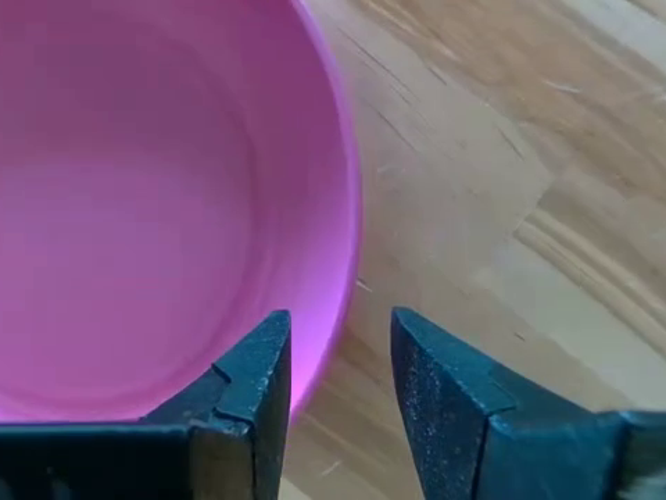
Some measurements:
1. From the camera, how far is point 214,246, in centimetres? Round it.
around 15 centimetres
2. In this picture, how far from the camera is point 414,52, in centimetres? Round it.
around 14 centimetres
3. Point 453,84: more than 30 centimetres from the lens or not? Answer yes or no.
no
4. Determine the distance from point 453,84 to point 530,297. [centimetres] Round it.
around 7 centimetres
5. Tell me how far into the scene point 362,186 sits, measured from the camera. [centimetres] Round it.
around 14 centimetres
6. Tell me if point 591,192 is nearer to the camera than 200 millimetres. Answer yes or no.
yes
